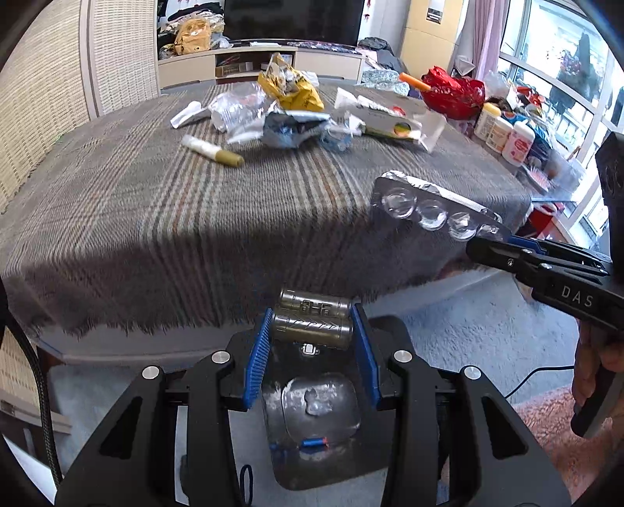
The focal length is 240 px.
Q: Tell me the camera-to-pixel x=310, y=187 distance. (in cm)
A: 19.4
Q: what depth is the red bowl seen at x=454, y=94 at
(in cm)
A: 43.8
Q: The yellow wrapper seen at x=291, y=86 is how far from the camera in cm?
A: 26.4
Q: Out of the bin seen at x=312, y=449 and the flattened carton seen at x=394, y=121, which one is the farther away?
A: bin
